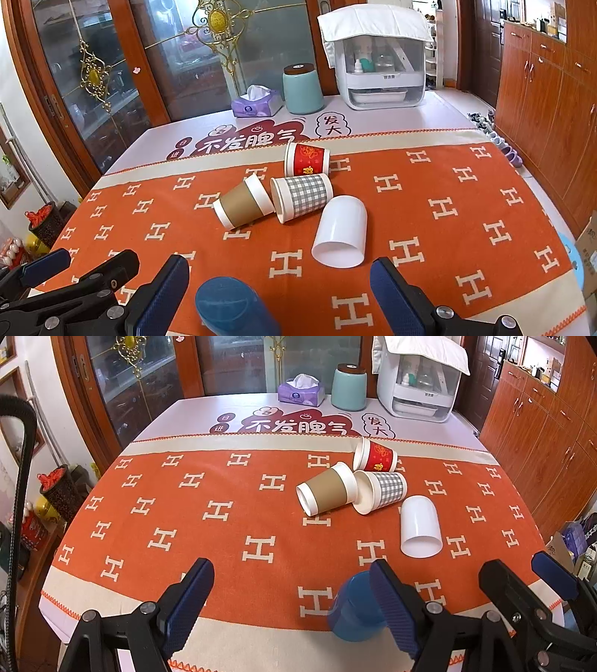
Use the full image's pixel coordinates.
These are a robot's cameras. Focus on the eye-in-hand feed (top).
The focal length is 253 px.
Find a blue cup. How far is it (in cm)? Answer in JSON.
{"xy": [237, 316], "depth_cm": 20.6}
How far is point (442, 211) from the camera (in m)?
0.361
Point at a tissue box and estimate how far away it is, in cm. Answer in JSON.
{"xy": [256, 103], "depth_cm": 75.0}
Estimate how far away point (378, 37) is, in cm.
55.2
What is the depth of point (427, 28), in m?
0.491
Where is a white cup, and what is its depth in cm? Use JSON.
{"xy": [340, 236], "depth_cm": 30.5}
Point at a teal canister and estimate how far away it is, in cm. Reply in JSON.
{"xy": [301, 88], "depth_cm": 67.6}
